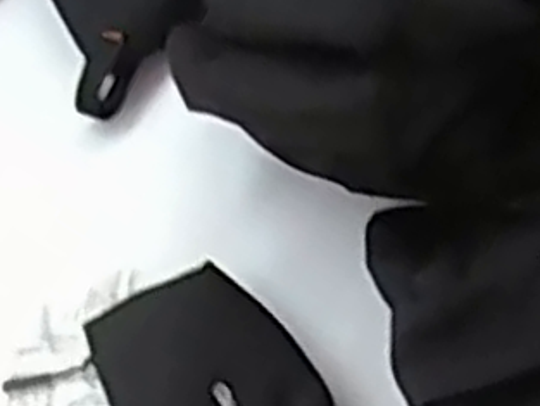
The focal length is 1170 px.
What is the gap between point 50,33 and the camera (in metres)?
0.70

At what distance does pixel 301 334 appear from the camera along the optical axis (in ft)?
2.10

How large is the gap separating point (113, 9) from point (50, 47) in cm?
4.4

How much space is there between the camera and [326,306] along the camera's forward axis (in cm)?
64.5

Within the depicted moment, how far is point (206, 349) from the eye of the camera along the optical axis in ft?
1.97

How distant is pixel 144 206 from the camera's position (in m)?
0.67

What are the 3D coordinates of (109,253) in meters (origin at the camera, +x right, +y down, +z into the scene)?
(-0.087, 0.027, 0.658)

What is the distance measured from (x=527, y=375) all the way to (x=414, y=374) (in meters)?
0.05

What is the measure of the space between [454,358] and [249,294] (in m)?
0.15

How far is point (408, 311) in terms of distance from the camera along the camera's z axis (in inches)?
20.81

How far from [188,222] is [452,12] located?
24.2cm

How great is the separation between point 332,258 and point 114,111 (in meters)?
0.15

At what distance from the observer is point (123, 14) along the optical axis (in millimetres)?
690

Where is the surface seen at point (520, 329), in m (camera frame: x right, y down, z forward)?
(0.114, 0.058, 0.525)

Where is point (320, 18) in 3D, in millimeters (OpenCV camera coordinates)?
(21, -77, 485)

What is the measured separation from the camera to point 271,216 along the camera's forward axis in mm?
665

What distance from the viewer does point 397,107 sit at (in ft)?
1.60
